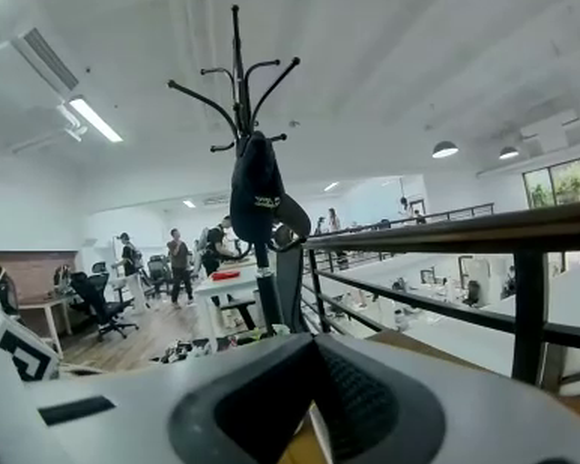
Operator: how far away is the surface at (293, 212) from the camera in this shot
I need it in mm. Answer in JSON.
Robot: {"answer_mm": 598}
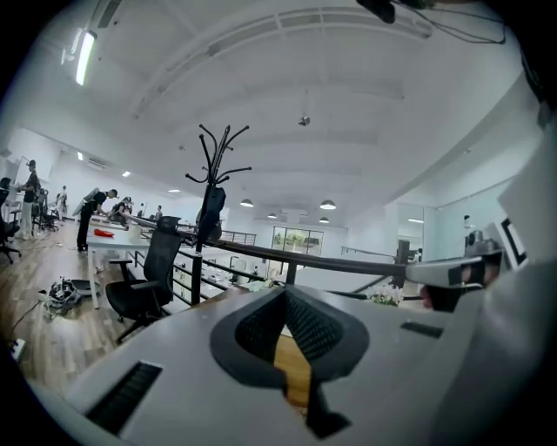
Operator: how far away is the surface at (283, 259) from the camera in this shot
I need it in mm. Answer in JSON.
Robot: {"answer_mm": 876}
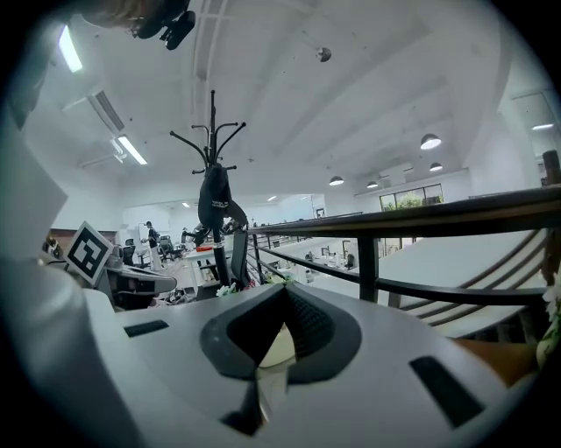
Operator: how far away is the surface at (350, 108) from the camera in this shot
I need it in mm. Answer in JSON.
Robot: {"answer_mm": 2400}
